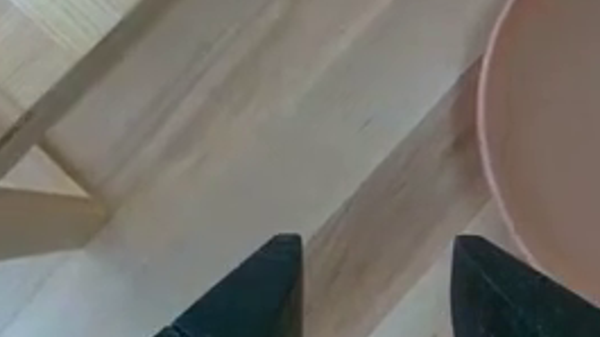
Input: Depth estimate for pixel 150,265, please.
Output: 30.2 cm.
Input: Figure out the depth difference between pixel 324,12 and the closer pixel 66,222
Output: 6.5 cm.
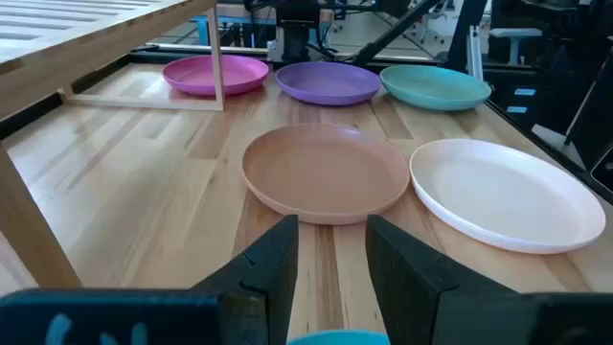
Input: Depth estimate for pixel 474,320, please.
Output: 5.1 cm.
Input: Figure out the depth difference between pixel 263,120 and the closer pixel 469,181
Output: 11.1 cm.
